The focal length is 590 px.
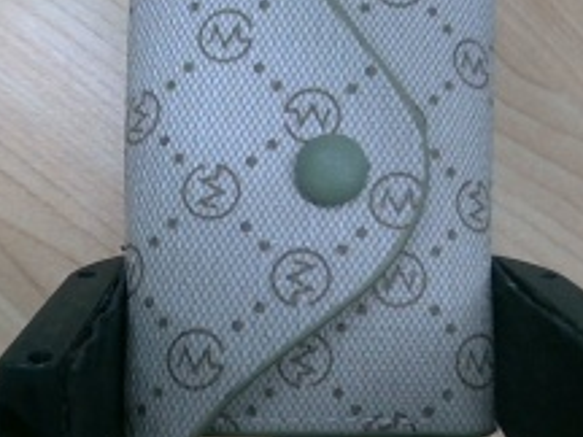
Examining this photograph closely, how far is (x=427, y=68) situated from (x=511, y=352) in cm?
4.2

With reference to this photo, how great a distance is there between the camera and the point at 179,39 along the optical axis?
0.080 meters

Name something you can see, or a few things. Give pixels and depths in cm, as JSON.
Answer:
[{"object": "small grey pouch", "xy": [309, 190], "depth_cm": 7.8}]

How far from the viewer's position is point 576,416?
71mm

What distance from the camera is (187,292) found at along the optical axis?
0.076 meters

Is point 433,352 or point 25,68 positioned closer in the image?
point 433,352

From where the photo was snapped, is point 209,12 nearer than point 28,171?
Yes

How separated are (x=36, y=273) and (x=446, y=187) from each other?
4.26 inches

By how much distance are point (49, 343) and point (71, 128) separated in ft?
0.322

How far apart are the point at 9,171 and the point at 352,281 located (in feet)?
0.358

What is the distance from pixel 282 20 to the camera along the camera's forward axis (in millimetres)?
81

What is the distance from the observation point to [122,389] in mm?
81

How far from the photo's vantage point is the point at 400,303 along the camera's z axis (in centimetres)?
8.0

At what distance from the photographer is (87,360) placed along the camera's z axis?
6.8 centimetres

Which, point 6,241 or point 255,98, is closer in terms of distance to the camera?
point 255,98

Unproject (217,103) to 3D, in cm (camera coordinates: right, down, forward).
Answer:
(-1.0, -1.5, 7.9)

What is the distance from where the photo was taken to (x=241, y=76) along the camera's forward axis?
0.080 m

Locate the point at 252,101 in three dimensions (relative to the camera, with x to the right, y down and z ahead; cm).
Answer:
(-0.5, -1.6, 7.9)
